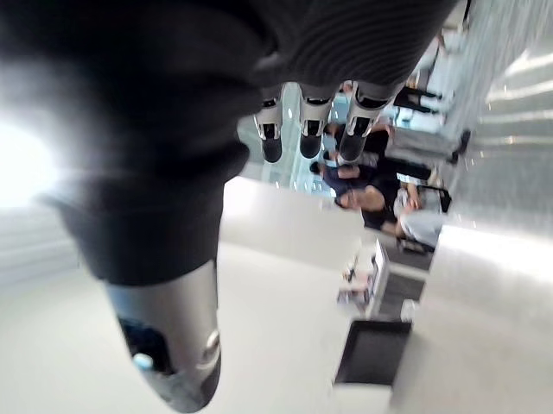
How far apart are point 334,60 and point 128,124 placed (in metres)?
0.060

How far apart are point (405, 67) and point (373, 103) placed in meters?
0.053

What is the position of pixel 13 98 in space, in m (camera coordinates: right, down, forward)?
(-0.044, -0.020, 0.044)

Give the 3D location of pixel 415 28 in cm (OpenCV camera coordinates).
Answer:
(3.7, -4.8, 6.6)

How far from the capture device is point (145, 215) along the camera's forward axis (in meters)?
0.056

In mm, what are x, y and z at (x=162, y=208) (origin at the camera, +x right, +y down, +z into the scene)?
(-22, -2, 56)

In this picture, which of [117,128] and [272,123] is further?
[272,123]

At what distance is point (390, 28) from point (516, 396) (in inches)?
15.28

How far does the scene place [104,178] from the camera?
0.051 meters

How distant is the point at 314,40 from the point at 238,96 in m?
0.031

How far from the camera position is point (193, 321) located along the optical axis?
7.4 cm

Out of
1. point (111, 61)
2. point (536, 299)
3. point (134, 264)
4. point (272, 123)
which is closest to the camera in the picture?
point (111, 61)

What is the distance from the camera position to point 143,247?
0.197ft

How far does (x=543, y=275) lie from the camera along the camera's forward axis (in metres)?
0.271

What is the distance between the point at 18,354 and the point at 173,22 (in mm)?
1506

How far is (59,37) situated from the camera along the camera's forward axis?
38mm

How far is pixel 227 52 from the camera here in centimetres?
4.7

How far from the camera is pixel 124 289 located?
0.066 metres

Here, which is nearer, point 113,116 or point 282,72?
point 113,116

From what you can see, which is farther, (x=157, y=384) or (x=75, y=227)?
(x=157, y=384)

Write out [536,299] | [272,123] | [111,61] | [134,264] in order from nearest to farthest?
1. [111,61]
2. [134,264]
3. [272,123]
4. [536,299]

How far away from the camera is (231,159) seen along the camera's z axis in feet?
0.186

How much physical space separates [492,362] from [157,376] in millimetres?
411
